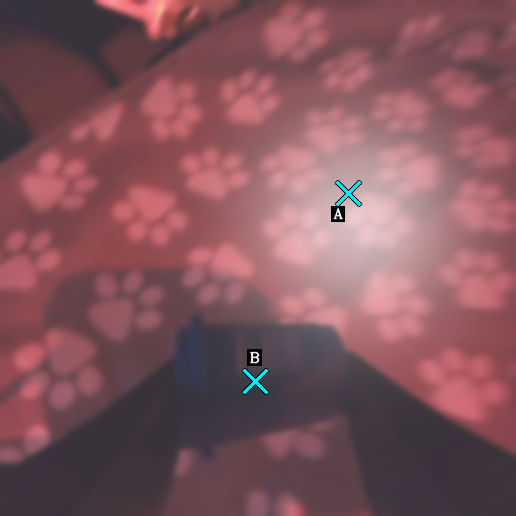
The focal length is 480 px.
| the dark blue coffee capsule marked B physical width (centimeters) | 3 |
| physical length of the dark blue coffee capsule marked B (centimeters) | 4 |
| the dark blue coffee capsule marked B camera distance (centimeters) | 11 |
